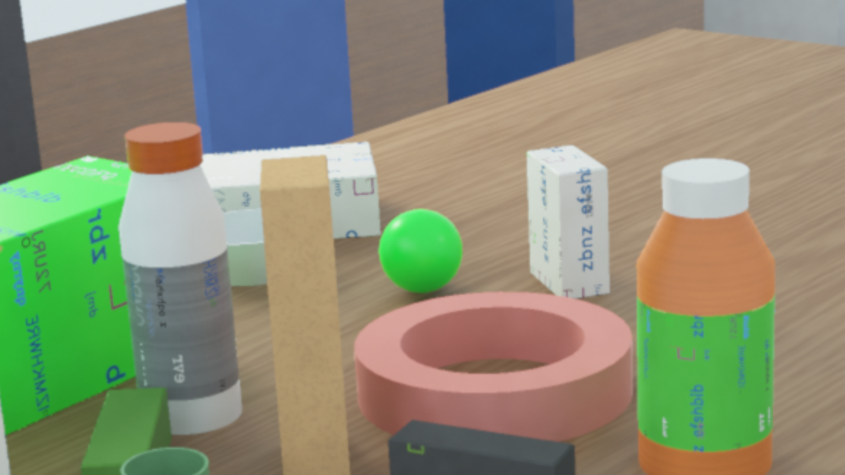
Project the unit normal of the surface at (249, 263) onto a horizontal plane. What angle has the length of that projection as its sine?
approx. 78°
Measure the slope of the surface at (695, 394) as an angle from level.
approx. 90°
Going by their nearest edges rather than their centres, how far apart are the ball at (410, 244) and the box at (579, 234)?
approx. 3.5 centimeters
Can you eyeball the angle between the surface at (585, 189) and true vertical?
approx. 0°
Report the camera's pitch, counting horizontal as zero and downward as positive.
approx. 18°
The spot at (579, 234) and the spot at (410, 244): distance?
approx. 7.9 centimeters
